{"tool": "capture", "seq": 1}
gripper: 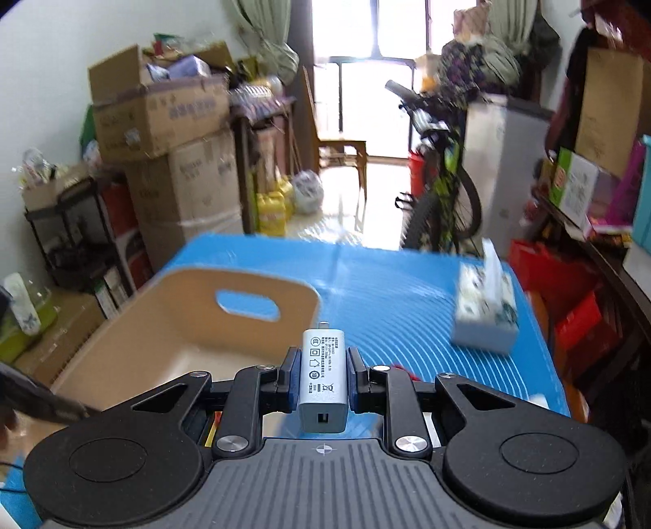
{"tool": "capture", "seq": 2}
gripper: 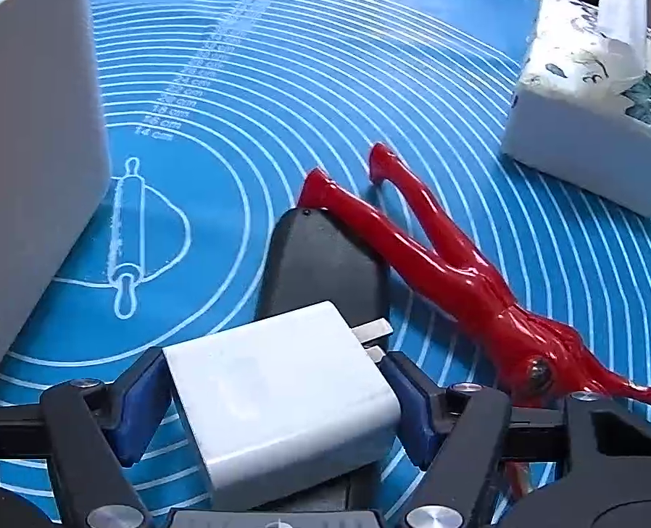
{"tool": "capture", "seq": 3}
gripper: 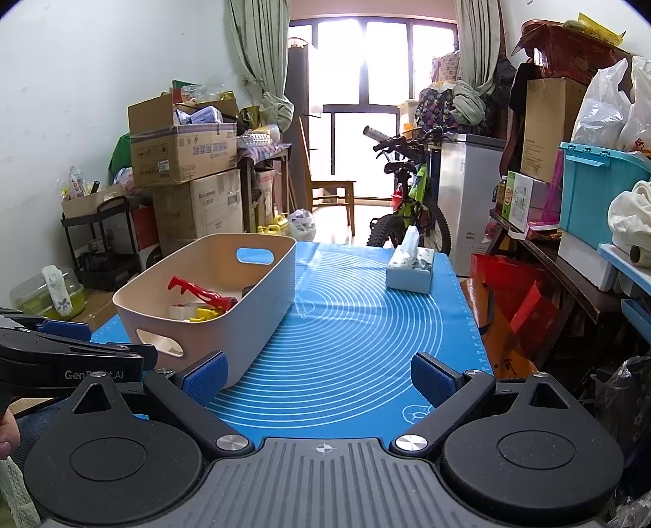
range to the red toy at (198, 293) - 0.458m
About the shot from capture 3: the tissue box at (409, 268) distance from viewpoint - 0.588m
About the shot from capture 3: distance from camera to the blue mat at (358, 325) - 0.508m
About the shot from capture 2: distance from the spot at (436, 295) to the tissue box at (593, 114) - 0.122m
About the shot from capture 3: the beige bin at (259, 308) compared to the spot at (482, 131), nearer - the beige bin at (259, 308)
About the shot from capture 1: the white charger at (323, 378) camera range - 0.114m
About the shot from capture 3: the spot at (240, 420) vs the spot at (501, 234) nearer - the spot at (240, 420)
